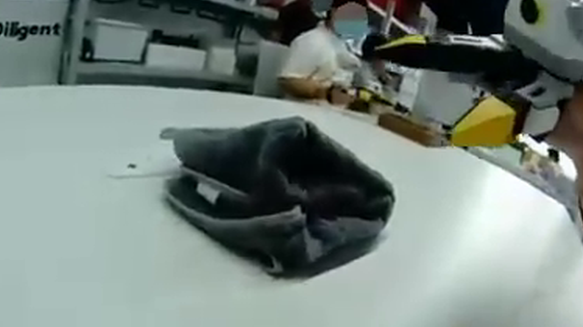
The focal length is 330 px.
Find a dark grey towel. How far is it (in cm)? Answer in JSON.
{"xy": [273, 189], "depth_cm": 23.5}
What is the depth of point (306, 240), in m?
0.232
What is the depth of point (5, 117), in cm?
40.7
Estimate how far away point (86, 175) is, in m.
0.302
